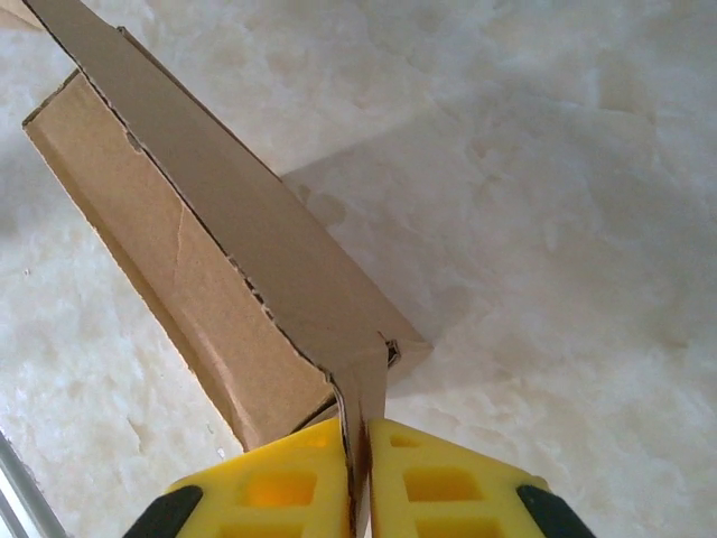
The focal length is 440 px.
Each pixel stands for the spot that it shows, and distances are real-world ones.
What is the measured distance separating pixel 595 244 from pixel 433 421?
13.9cm

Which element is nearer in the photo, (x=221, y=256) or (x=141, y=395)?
(x=221, y=256)

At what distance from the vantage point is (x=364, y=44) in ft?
0.989

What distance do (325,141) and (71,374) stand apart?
0.804 ft

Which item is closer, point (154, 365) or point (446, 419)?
point (446, 419)

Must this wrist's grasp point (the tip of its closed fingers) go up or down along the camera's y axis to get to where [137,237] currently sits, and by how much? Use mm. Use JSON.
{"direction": "up", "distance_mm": 47}

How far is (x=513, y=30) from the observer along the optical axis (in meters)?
0.280

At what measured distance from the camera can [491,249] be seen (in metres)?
0.264

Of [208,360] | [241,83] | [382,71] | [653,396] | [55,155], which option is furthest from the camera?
[241,83]

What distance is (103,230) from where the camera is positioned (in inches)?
5.53

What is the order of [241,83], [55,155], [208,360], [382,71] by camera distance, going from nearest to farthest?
[208,360], [55,155], [382,71], [241,83]

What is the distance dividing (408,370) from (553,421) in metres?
0.085

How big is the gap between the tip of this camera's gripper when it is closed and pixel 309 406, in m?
0.026

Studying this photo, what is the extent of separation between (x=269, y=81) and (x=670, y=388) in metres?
0.315

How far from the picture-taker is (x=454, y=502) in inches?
2.39

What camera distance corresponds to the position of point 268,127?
308 millimetres

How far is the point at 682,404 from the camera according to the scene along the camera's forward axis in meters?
0.231

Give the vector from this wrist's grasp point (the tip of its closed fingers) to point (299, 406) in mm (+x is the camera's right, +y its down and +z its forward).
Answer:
(-16, 0, 23)

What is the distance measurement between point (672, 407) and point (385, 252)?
178 millimetres

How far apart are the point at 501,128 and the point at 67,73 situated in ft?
1.127

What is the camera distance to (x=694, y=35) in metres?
0.256

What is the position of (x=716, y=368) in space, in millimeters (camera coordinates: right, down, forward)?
(189, 50, 230)

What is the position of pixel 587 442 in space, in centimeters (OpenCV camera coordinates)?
(12.5, 9.2, 23.8)

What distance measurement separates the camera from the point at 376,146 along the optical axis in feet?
0.947

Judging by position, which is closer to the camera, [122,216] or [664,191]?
[122,216]

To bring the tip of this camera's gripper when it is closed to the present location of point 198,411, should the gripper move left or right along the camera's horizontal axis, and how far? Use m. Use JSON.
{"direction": "left", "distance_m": 0.106}

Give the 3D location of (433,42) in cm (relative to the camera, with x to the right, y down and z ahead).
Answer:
(4.9, -15.4, 29.1)
